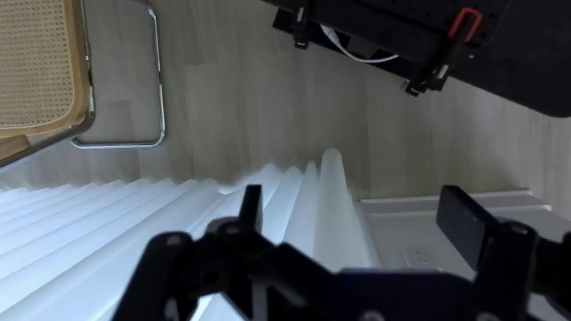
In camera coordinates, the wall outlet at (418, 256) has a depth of 78.6 cm.
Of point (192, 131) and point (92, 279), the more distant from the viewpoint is point (192, 131).
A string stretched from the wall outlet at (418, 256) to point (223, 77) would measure 88.8 cm.
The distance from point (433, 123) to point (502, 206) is 34.7 cm.
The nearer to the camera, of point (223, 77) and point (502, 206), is point (502, 206).
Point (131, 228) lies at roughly 77.5 cm from the camera.
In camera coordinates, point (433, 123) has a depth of 115.3 cm.
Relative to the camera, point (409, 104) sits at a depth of 115.3 cm.
